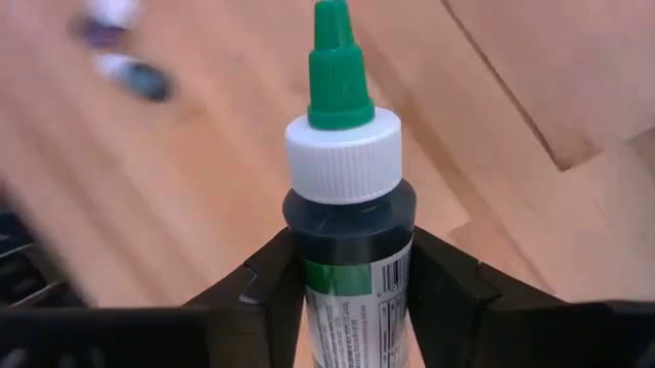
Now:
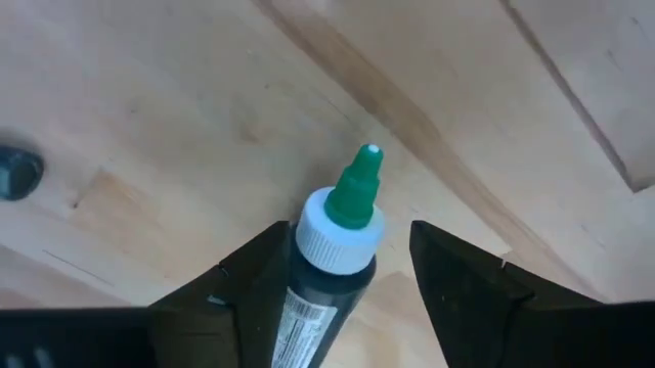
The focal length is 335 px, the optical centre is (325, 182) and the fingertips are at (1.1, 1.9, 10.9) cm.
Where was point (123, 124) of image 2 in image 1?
[225, 68]
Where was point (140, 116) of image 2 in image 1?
[235, 64]
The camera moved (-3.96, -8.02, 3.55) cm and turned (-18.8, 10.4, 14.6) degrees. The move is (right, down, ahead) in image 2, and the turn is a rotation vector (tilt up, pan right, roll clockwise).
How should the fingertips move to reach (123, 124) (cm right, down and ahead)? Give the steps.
In image 1: (225, 68)
Lens distortion: small
Without the rotation = (225, 68) rotated by (18.8, -10.4, -14.6) degrees = (77, -44)
Parallax in y = -44 − 124 = -168 px
Pixels from centre = -44 − 182 = -226 px
Depth = (focal length × move down − pixels from centre × move ahead) / parallax = (335 × (-8.02) − (-226) × 3.55) / (-168) = (-2686.7 − (-802.3)) / (-168) = -1884.4 / (-168) = 11.2 cm
Right of the camera = (x − centre x) × depth / focal length = (123 − 325) × 11.2 / 335 = -6.8 cm
Down from the camera = (y − centre y) × depth / focal length = (124 − 182) × 11.2 / 335 = -1.9 cm
Offset = (right, down, depth) − fingertips = (-6.8, -1.9, 11.2) − (1.1, 1.9, 10.9) = (-7.9, -3.8, 0.3) cm
Is that point where the fingertips would close? no
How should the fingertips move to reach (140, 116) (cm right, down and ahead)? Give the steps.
In image 1: (235, 64)
Lens distortion: small
Without the rotation = (235, 64) rotated by (18.8, -10.4, -14.6) degrees = (88, -53)
Parallax in y = -53 − 116 = -169 px
Pixels from centre = -53 − 182 = -235 px
Depth = (focal length × move down − pixels from centre × move ahead) / parallax = (335 × (-8.02) − (-235) × 3.55) / (-169) = (-2686.7 − (-834.25)) / (-169) = -1852.45 / (-169) = 11.0 cm
Right of the camera = (x − centre x) × depth / focal length = (140 − 325) × 11.0 / 335 = -6.1 cm
Down from the camera = (y − centre y) × depth / focal length = (116 − 182) × 11.0 / 335 = -2.2 cm
Offset = (right, down, depth) − fingertips = (-6.1, -2.2, 11.0) − (1.1, 1.9, 10.9) = (-7.2, -4.1, 0.1) cm
Is that point where the fingertips would close? no
